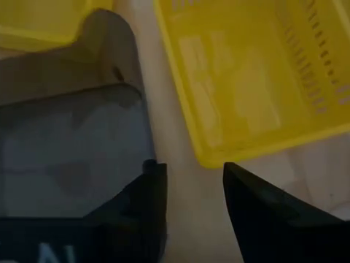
Measured from the fingertips in the gripper frame, the yellow basket at <271, 73> lies sixty-eight millimetres right, thirty-five millimetres up and one hundred eight millimetres forward.
The lateral move that lines the hand up with the grey basket at <144, 124> is thirty-nine millimetres left.
The remaining forward travel before the fingers are even with the grey basket at <144, 124> is eighty-nine millimetres.
